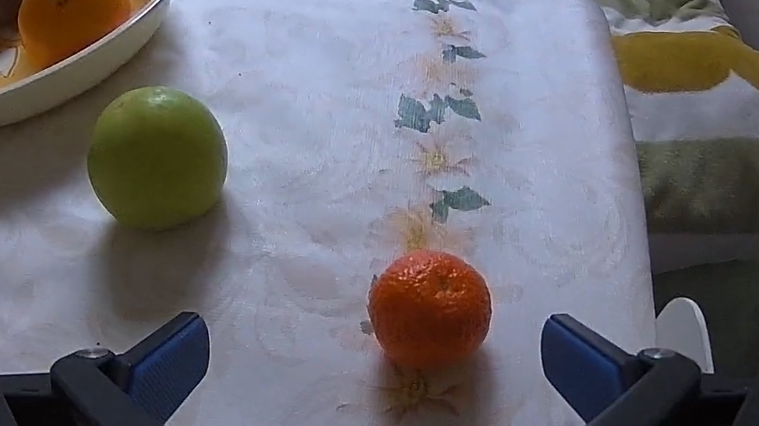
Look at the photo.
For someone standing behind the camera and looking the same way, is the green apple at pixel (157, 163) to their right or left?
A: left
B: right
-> A
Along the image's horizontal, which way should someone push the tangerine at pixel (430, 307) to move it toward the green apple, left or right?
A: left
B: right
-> A
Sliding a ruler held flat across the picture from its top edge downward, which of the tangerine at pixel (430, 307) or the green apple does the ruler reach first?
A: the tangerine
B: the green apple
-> B
